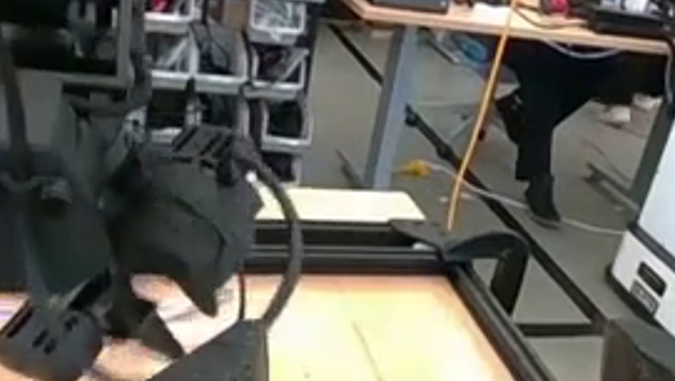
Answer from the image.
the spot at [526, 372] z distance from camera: 64cm
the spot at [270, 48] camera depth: 229cm
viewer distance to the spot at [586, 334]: 232cm
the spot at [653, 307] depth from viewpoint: 241cm
